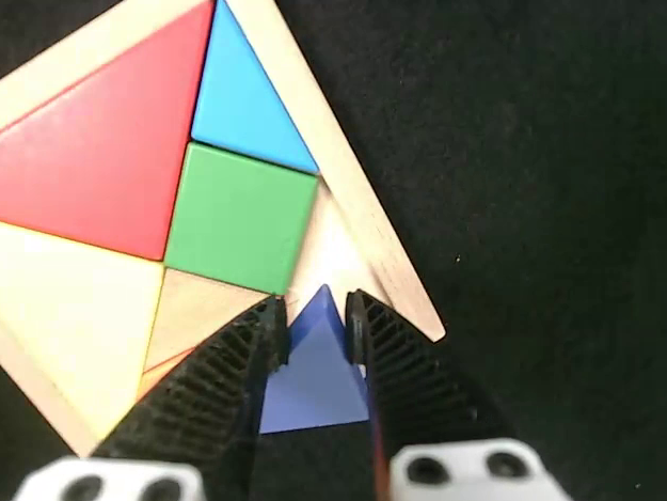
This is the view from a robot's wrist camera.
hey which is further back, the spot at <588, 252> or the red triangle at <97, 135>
spot at <588, 252>
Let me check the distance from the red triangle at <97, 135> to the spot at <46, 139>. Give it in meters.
0.014
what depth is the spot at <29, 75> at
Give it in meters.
0.125
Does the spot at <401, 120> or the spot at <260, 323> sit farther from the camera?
spot at <401, 120>
